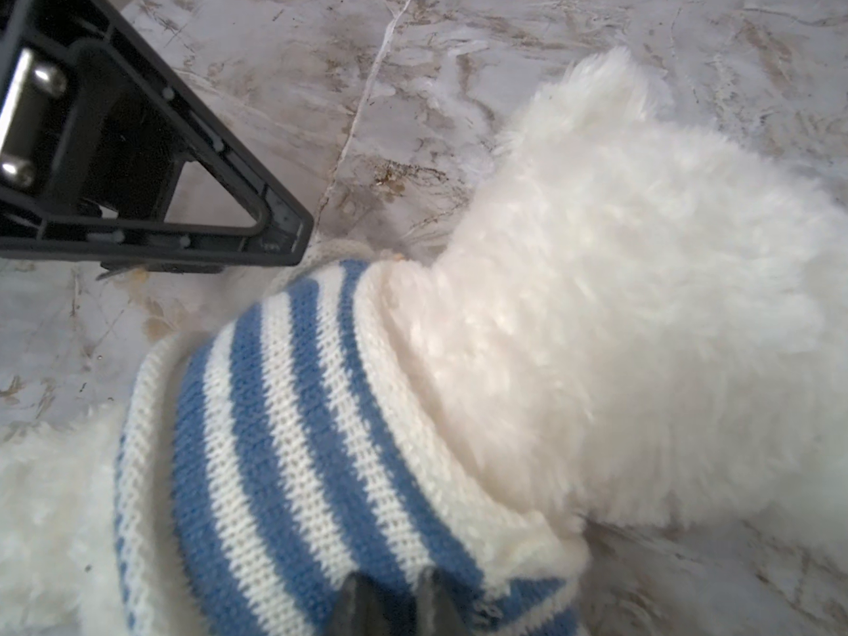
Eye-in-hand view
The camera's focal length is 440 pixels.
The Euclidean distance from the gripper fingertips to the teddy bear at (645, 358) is 2.9 inches.
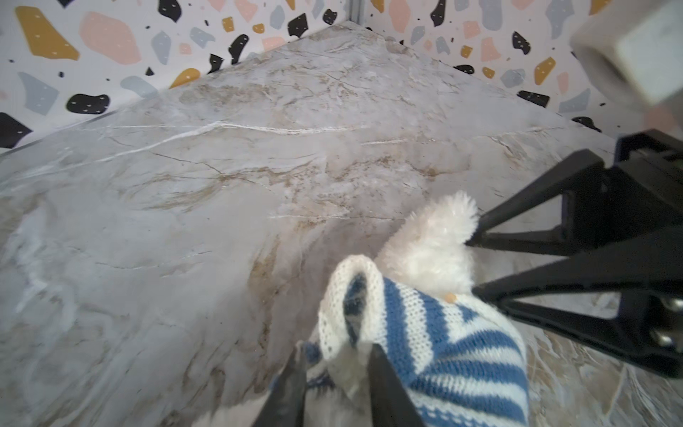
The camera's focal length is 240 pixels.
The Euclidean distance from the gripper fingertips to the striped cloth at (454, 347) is 2.1 inches.
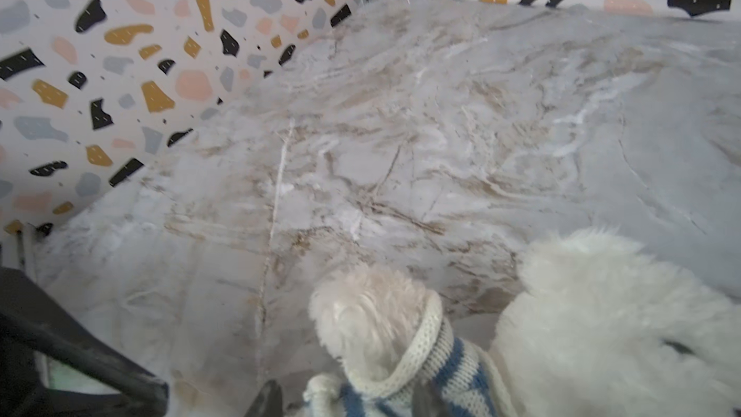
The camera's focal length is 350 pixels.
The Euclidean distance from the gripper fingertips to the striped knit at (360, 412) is 2.5 inches.
